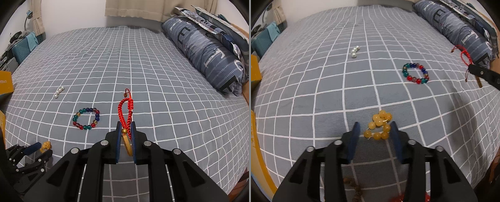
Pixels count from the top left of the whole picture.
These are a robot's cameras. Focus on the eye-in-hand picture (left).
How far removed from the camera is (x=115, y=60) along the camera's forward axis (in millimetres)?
411

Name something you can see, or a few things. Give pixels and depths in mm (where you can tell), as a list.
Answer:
- small gold bead [124, 131]: 109 mm
- gold strap [128, 147]: 105 mm
- yellow beads [46, 145]
- pearls [60, 90]: 256 mm
- red cord [125, 110]
- coloured bracelet [86, 119]

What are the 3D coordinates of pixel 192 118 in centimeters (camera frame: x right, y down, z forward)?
(18.7, 5.0, 22.5)

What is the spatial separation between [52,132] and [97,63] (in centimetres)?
33.3

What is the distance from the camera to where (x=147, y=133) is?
0.649 feet

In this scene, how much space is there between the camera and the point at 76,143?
0.544ft

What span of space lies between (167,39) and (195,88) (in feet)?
2.13

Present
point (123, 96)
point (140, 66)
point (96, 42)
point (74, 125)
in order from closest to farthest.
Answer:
1. point (74, 125)
2. point (123, 96)
3. point (140, 66)
4. point (96, 42)

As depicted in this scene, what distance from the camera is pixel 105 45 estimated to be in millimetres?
541

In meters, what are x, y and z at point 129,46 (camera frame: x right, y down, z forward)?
(0.017, -0.353, 0.549)

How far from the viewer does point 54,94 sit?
0.814 ft

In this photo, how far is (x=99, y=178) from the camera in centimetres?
3.8

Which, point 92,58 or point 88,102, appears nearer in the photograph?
point 88,102

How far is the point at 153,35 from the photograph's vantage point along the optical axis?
70.8 cm

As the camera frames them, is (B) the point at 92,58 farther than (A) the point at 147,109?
Yes

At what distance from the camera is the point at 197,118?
0.23 metres

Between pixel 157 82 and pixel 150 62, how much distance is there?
0.16 m
